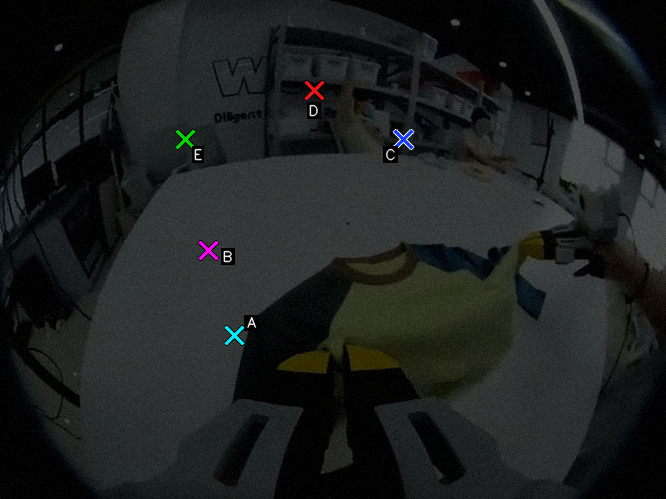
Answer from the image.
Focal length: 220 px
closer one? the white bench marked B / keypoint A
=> keypoint A
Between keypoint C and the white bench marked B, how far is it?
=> 2.487 meters
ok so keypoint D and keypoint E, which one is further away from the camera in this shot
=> keypoint D
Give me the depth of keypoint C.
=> 2.237 meters
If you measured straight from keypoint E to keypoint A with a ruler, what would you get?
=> 1.819 meters
